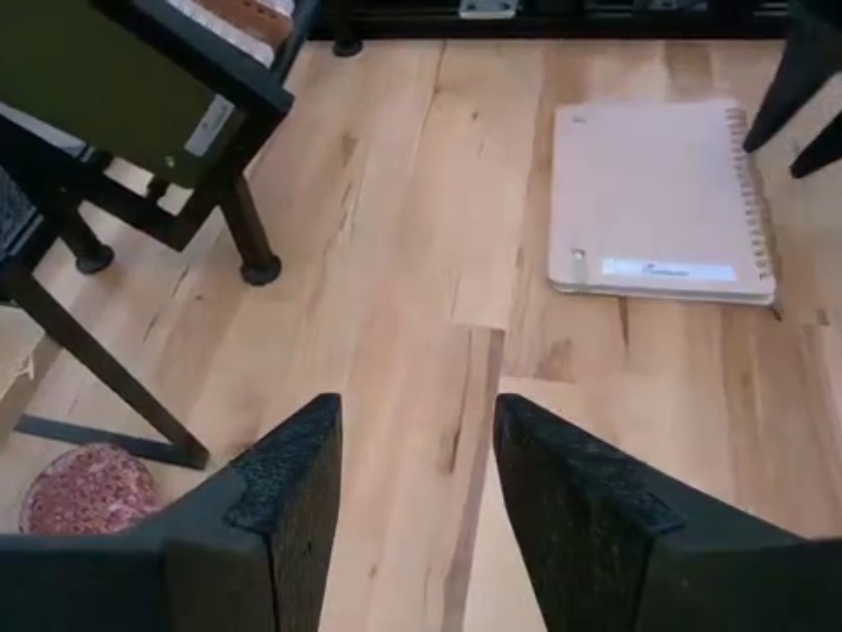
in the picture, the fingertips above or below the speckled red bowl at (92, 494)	Above
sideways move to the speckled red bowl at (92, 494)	Left by 0.15 m
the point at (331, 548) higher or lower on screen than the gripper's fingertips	Lower
